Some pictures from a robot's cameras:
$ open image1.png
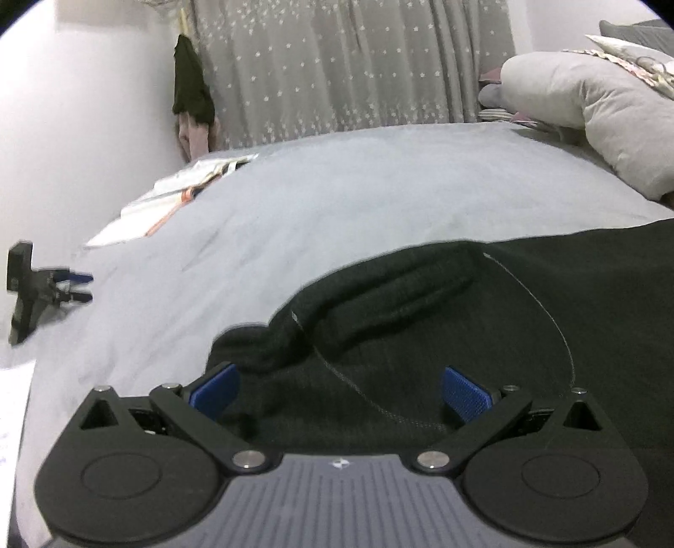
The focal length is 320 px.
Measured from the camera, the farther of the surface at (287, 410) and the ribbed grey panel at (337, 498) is the surface at (287, 410).
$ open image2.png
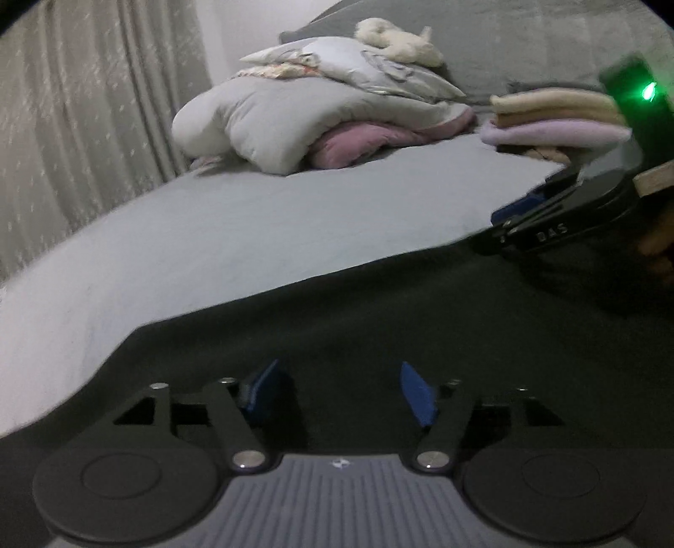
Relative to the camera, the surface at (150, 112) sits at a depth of 1675 mm.
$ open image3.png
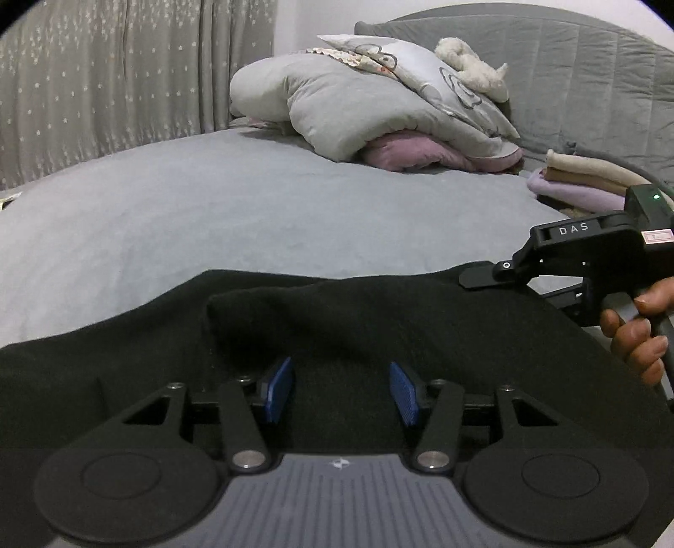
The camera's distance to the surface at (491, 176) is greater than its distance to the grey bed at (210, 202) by 236 mm.
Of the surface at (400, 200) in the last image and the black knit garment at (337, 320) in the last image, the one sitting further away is the surface at (400, 200) in the last image.
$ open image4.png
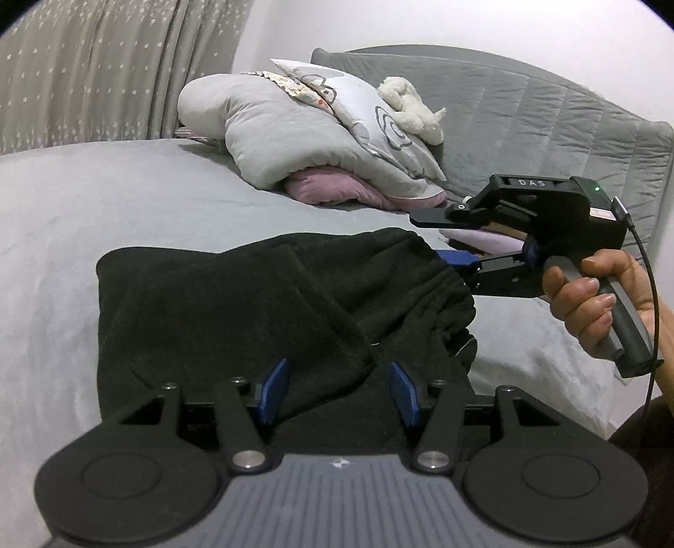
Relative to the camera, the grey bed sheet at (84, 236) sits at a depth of 314 mm.
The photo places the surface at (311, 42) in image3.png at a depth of 1793 mm.
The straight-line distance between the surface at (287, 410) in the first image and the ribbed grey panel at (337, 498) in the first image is 119 mm.
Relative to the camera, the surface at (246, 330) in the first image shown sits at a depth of 197 mm.
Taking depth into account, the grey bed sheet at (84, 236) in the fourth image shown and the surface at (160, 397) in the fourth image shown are 387 mm apart.
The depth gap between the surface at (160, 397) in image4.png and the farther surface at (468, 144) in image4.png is 816 mm.
